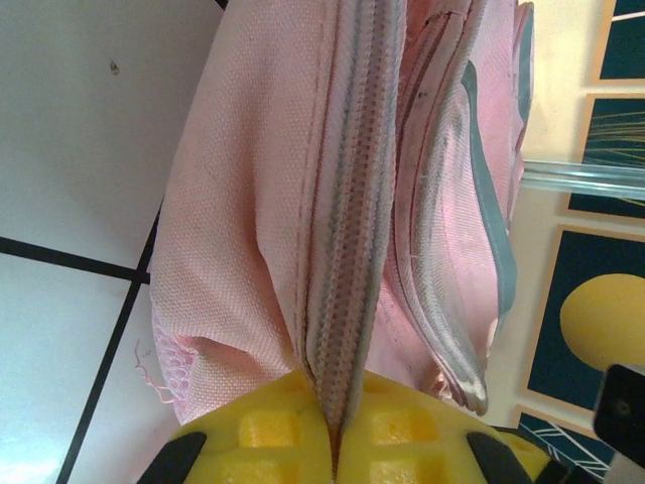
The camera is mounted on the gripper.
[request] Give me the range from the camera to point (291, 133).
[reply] around 78 millimetres
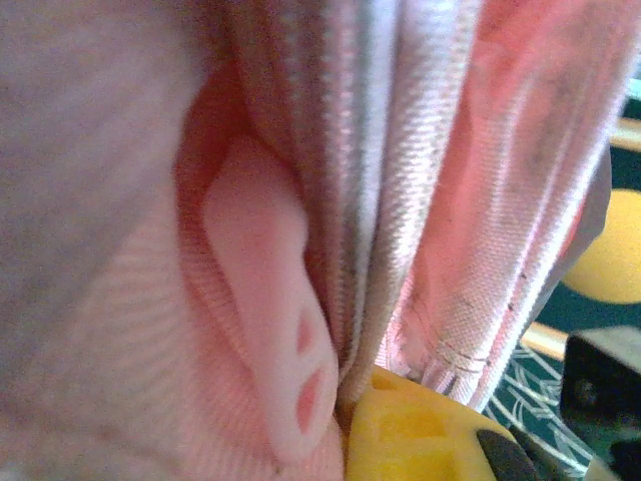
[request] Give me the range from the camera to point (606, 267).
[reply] around 623 millimetres
